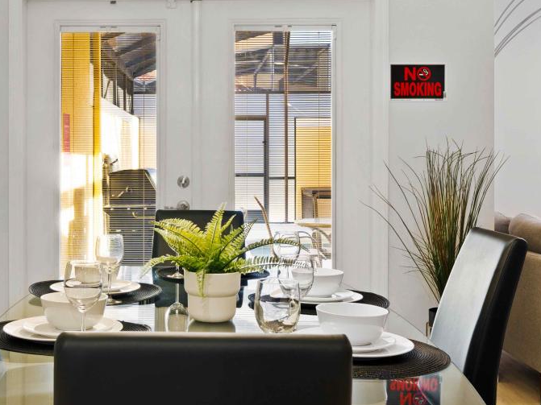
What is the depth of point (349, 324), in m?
1.702
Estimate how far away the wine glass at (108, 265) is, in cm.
230.3
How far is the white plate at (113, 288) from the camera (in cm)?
240.2
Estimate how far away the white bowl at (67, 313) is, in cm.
184.1
